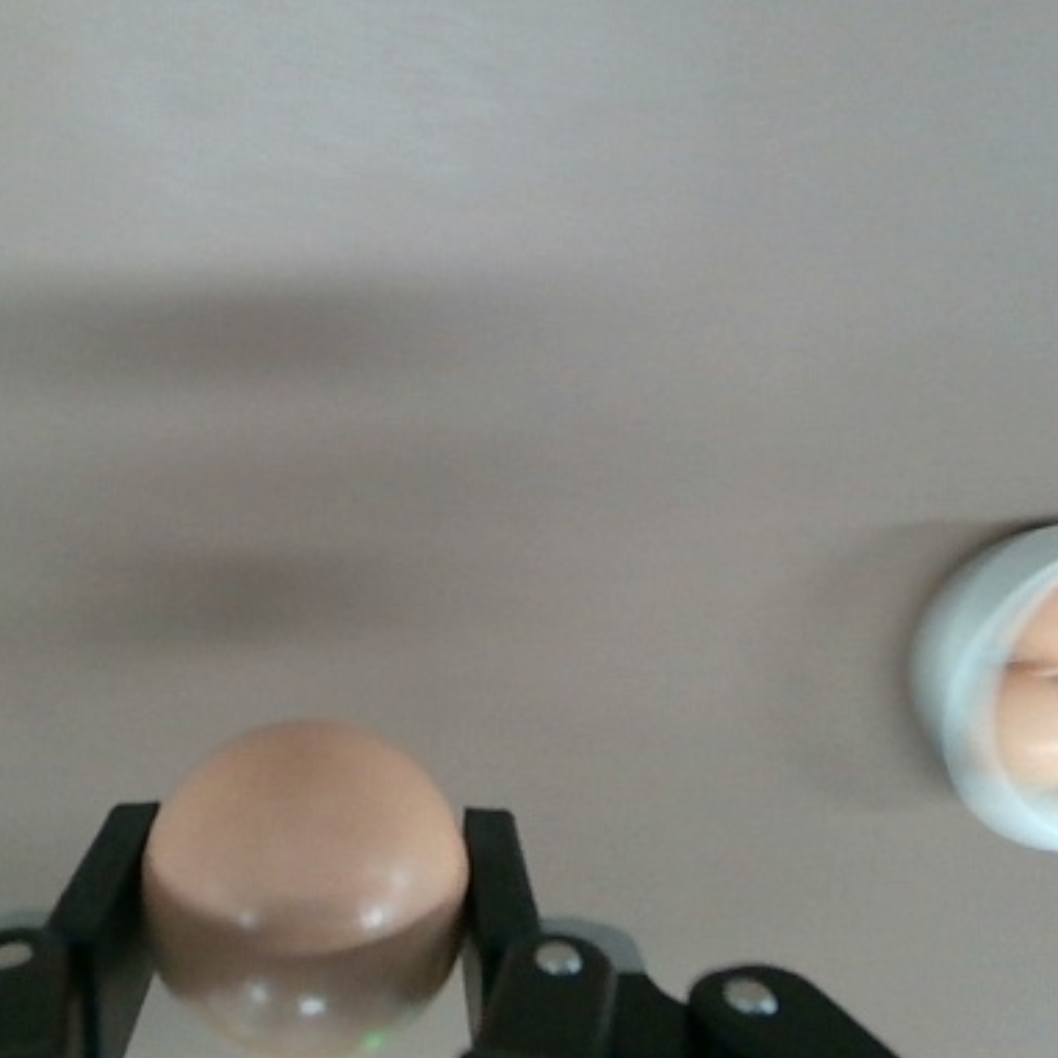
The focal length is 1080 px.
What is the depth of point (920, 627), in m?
0.398
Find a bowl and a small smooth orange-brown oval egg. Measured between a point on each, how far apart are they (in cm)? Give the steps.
Bowl: at (970, 627), depth ≈ 37.8 cm
Small smooth orange-brown oval egg: at (306, 862), depth ≈ 13.8 cm
Offset in the image plane ≈ 21.7 cm
Depth offset = 37.8 - 13.8 = 24.0 cm
Straight-line distance = √(offset in the image plane² + depth offset²) = √(21.7² + 24.0²) = 32.4 cm
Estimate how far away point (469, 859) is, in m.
0.140
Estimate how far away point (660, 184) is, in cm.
34.8
